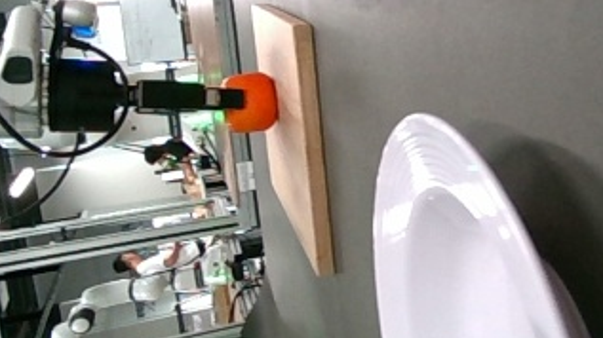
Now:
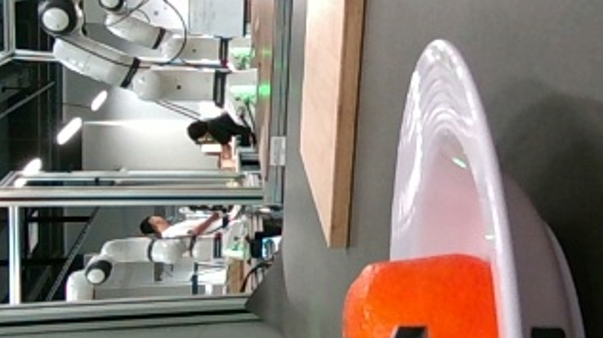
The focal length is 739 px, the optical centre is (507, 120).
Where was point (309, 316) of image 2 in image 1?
[307, 336]
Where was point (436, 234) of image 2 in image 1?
[418, 275]
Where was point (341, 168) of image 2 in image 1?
[317, 202]
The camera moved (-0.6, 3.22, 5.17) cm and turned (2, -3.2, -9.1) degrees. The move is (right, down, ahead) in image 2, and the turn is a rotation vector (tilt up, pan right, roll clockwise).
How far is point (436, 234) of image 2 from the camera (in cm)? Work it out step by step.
Same point in image 1: (418, 275)
Lens distortion: small
Without the rotation = (418, 275) rotated by (-2, 3.2, 9.1) degrees = (434, 288)
Disparity in y = 288 - 234 = 54 px
Pixels from centre = 288 - 120 = 168 px
Depth = (focal length × move down - pixels from centre × move ahead) / disparity = (739 × 3.22 - 168 × 5.17) / 54 = (2379.58 - 868.56) / 54 = 1511.02 / 54 = 28.0 cm
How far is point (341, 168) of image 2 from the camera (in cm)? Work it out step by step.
Same point in image 1: (317, 202)
Lens distortion: small
Without the rotation = (317, 202) rotated by (-2, 3.2, 9.1) degrees = (347, 199)
Disparity in y = 199 - 168 = 31 px
Pixels from centre = 199 - 120 = 79 px
Depth = (focal length × move down - pixels from centre × move ahead) / disparity = (739 × 3.22 - 79 × 5.17) / 31 = (2379.58 - 408.43) / 31 = 1971.15 / 31 = 63.6 cm
